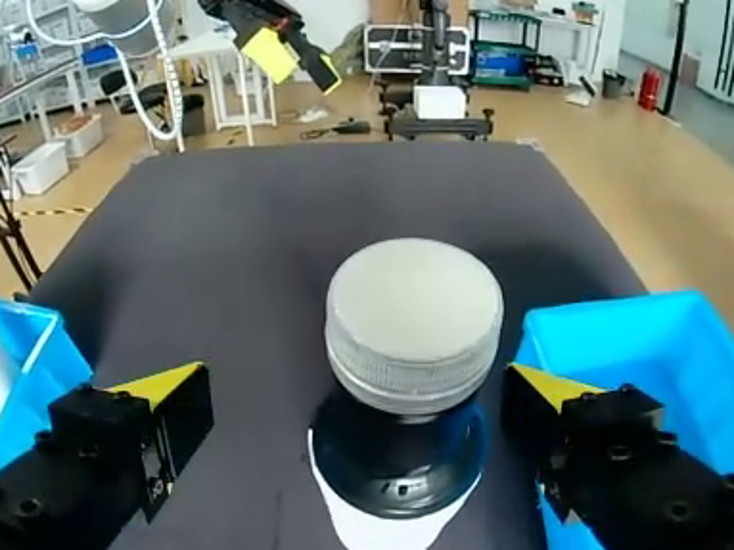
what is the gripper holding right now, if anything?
Nothing, the jaws are open
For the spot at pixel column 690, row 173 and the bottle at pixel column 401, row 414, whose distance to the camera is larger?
spot at pixel column 690, row 173
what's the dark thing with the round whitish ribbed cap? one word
Bottle
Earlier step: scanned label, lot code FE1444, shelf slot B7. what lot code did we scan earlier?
FE1444
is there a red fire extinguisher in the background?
Yes, at the upper right
